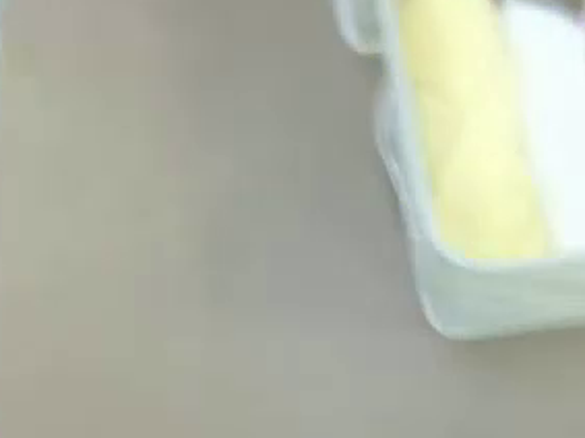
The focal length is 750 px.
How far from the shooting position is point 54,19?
638 mm

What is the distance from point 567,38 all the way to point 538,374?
0.233 m

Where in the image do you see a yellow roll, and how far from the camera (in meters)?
(468, 120), 0.451 meters

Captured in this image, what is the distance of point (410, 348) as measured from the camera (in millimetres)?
506

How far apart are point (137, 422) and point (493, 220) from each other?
11.08 inches

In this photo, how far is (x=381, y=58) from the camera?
1.912 feet

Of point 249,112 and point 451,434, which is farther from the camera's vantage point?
point 249,112

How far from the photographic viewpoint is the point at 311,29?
599 mm

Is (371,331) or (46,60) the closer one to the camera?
(371,331)

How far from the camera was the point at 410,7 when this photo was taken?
1.591ft

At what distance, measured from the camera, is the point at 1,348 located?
543mm

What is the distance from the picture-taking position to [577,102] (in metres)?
0.461

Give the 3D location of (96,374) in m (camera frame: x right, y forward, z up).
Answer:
(-0.144, 0.527, -0.111)

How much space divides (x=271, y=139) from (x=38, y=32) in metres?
0.247

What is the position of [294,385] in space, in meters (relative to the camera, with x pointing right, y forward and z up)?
(0.001, 0.507, -0.114)

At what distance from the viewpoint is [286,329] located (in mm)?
521

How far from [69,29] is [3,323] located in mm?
259

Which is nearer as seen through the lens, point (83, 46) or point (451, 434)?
point (451, 434)

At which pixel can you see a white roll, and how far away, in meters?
(571, 120), 0.458 meters
